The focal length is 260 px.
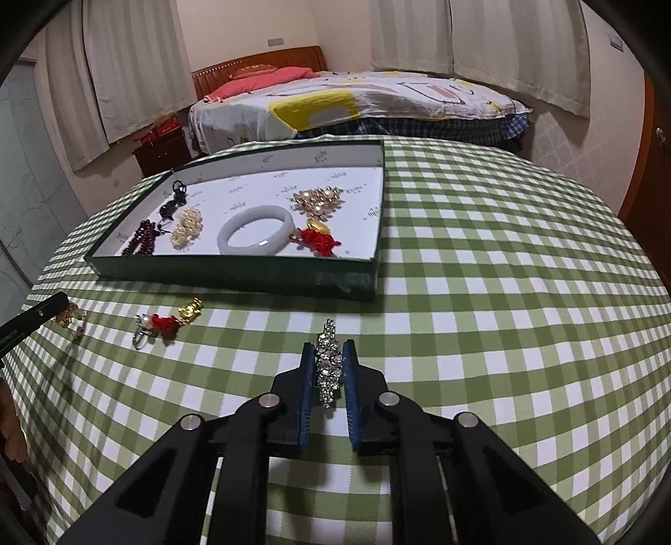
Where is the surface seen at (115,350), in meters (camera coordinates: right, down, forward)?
(-0.173, 0.052, 0.153)

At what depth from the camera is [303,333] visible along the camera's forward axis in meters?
0.148

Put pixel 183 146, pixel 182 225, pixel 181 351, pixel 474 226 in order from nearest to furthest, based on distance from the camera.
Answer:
pixel 181 351, pixel 474 226, pixel 182 225, pixel 183 146

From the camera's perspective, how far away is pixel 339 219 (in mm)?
216

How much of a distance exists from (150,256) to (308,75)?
90.66 inches

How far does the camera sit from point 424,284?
16.0 cm

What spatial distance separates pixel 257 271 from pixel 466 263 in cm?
14.5

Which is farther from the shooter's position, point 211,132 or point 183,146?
point 183,146

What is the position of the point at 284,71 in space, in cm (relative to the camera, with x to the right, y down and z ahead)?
(-35.8, -182.7, 157.8)

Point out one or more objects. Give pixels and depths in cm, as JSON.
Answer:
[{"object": "tray", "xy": [235, 273], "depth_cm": 16.1}]

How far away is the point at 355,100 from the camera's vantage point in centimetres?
50.1

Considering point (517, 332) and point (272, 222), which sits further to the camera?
point (272, 222)

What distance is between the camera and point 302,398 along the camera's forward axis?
0.249 ft

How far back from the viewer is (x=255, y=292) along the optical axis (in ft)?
0.574

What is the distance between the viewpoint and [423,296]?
0.507 ft

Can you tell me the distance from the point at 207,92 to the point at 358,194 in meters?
2.462

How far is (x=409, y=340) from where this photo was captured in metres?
0.136

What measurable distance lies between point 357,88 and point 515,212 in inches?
21.65
